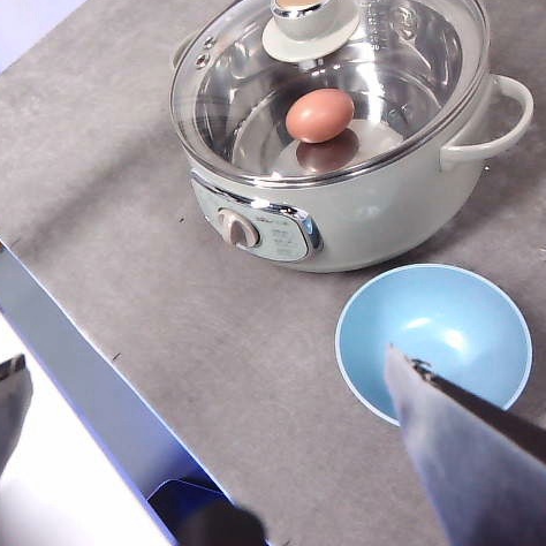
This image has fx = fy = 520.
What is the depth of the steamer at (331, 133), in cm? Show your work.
True size ~ 23.8 cm
Edges: (176, 133), (524, 133)
Size in the image = 524 - 176 = 348 px
Distance = focal length * true size / size in the image = 520 * 23.8 / 348 = 35.6 cm
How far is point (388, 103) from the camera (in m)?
0.475
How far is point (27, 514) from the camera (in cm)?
43.7
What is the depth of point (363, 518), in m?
0.352
